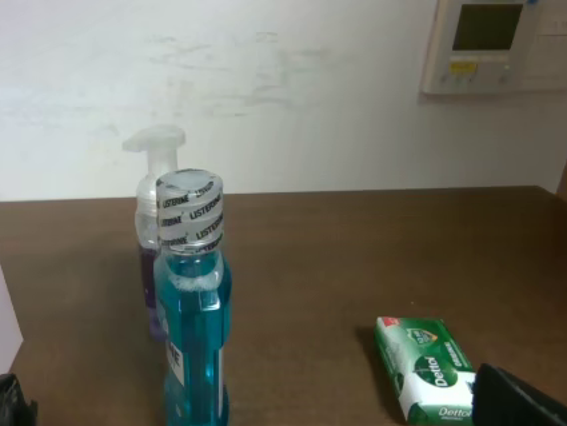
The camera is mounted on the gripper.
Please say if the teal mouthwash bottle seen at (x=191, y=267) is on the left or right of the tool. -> Left
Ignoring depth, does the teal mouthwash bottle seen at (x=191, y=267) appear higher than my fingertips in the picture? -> Yep
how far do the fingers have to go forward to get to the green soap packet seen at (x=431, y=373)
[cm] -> 15.5cm
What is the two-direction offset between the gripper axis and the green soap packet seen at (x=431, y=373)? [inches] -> Right: 5.3in, down: 5.2in
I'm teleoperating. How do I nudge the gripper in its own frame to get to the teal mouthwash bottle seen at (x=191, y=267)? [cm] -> Left: 1.9cm, down: 2.6cm, forward: 10.8cm
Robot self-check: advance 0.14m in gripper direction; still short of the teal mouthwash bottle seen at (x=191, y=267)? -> Nope
